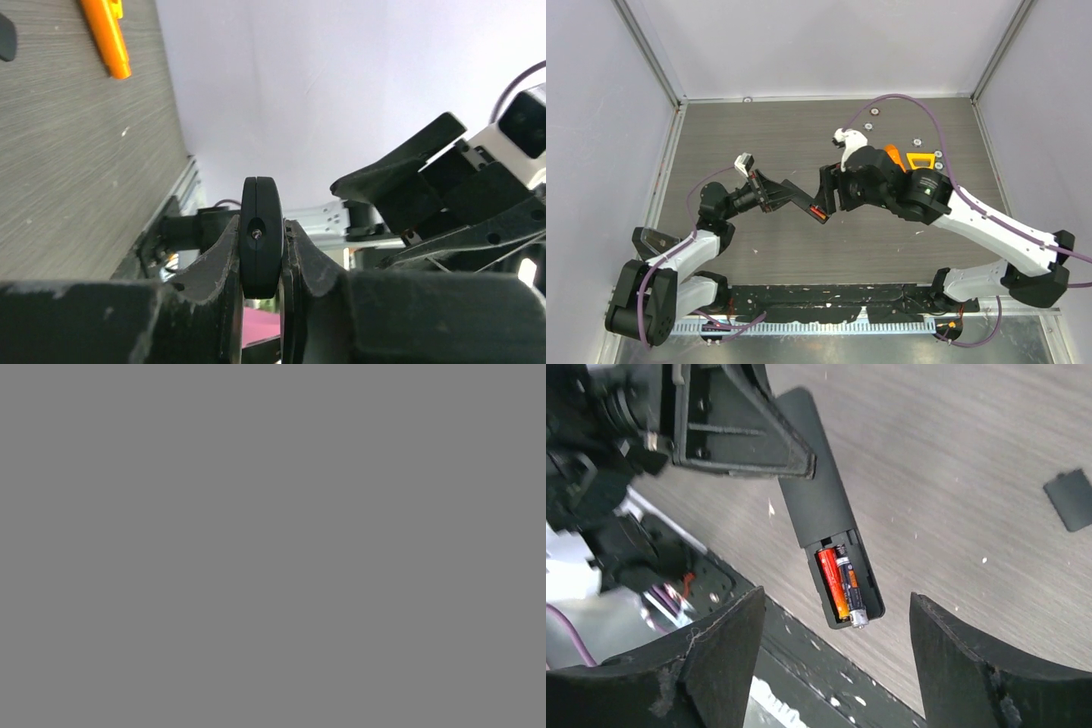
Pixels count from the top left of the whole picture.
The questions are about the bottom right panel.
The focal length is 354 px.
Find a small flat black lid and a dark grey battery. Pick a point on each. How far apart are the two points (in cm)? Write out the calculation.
Small flat black lid: pixel (1075, 499), depth ~ 35.7 cm
Dark grey battery: pixel (851, 585), depth ~ 21.1 cm
Difference in the image plane ~ 24.5 cm
Depth difference = 35.7 - 21.1 = 14.6 cm
Total distance = sqrt(difference in the image plane**2 + depth difference**2) = sqrt(24.5**2 + 14.6**2) = 28.5 cm
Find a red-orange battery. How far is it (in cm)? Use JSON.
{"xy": [830, 578], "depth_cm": 21.7}
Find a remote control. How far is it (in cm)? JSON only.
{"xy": [814, 486], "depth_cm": 21.4}
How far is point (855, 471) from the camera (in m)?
0.442
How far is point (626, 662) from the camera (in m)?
0.074
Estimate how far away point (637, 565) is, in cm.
40.6
